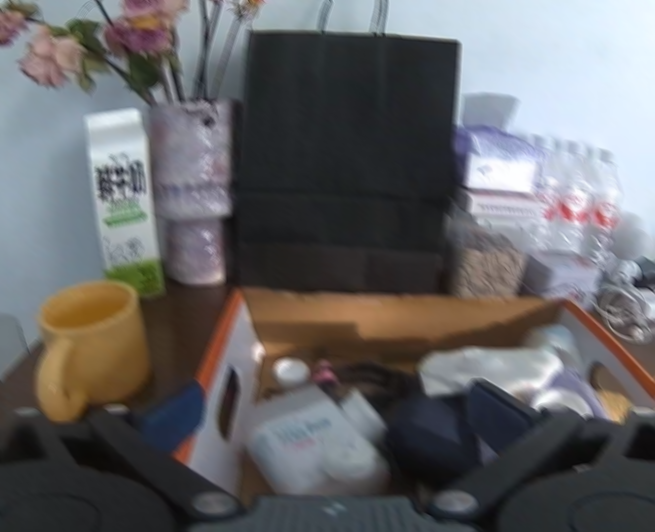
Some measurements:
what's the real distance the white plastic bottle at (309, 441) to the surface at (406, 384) 0.104m
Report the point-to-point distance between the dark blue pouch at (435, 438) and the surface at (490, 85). 0.498m
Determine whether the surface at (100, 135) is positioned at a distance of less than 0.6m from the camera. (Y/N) Y
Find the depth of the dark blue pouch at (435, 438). 0.227m
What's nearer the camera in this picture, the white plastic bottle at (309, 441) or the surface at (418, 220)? the white plastic bottle at (309, 441)
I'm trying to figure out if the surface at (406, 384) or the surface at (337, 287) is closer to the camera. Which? the surface at (406, 384)
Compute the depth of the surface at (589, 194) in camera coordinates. 0.529m
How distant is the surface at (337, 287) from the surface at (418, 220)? 0.132m
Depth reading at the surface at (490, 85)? 0.519m
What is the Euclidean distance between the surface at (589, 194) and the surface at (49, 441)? 0.668m
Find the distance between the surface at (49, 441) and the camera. 0.066m
